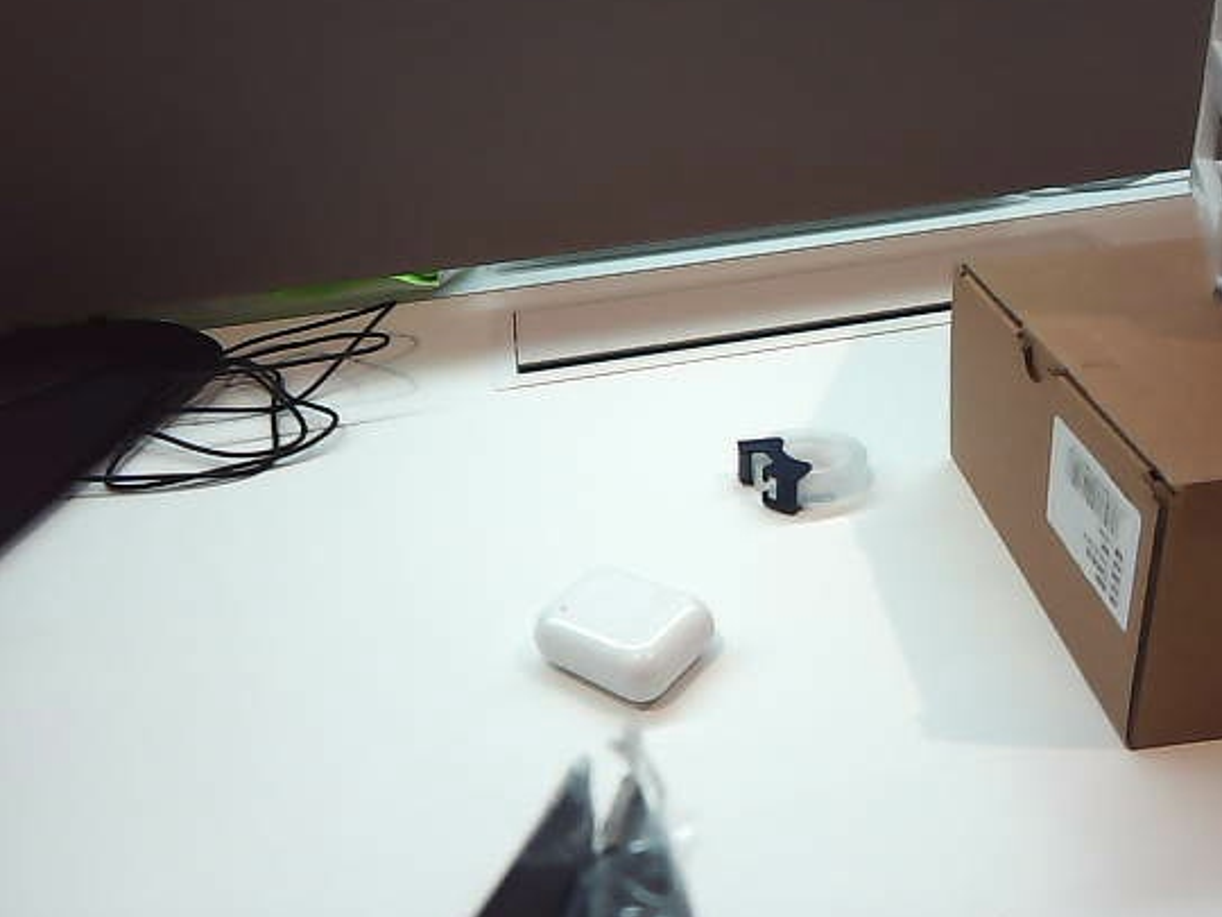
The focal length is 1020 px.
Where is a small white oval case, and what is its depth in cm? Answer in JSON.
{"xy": [627, 632], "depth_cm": 33.2}
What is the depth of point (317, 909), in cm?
27.3
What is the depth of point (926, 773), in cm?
29.8
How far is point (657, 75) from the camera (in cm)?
64.5
